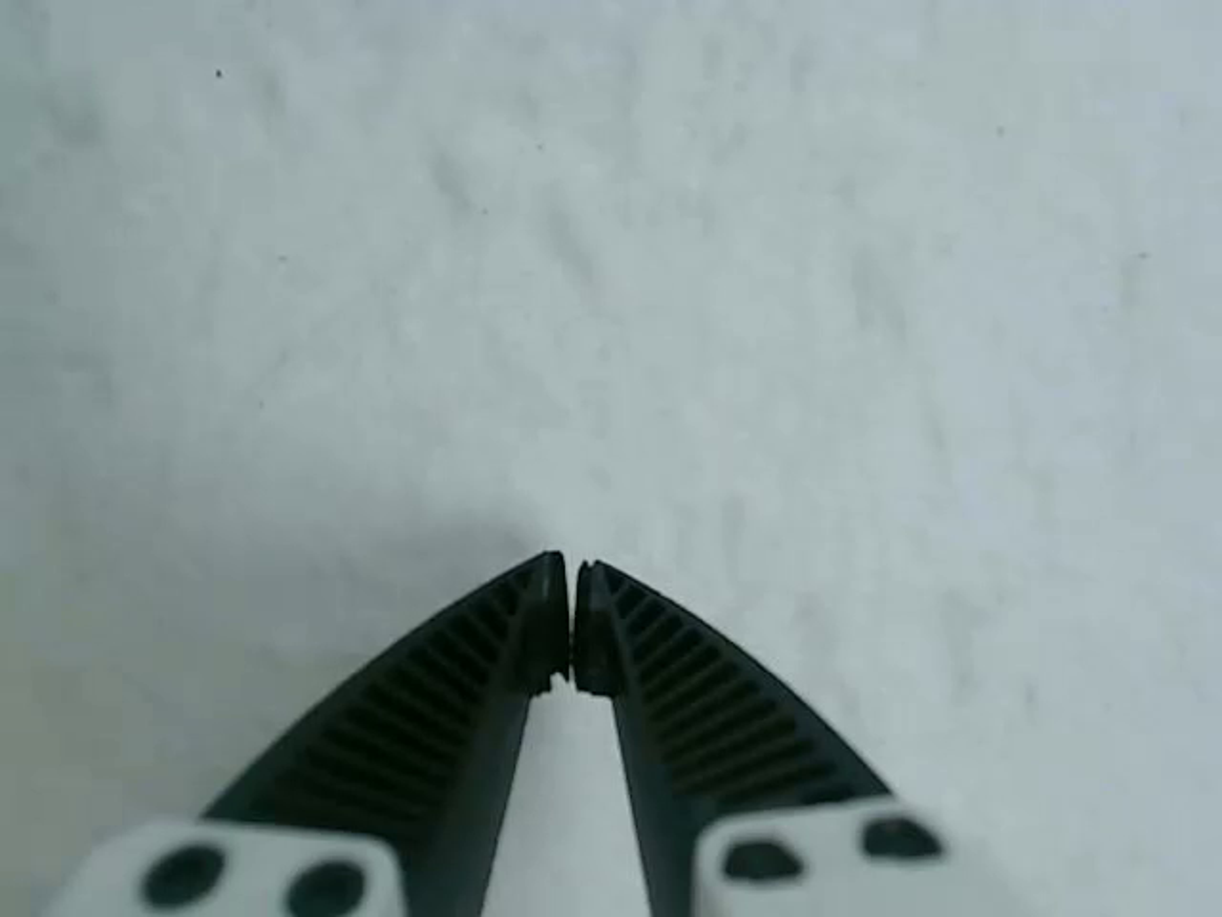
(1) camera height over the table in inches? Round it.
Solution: The camera is at 6in.
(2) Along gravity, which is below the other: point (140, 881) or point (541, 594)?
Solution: Point (541, 594) is lower.
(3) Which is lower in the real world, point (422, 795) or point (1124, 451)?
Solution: Point (1124, 451) is lower.
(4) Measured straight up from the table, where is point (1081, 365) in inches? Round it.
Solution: It's 0in up.
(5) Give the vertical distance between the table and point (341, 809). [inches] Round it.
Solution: Its height is 2in.
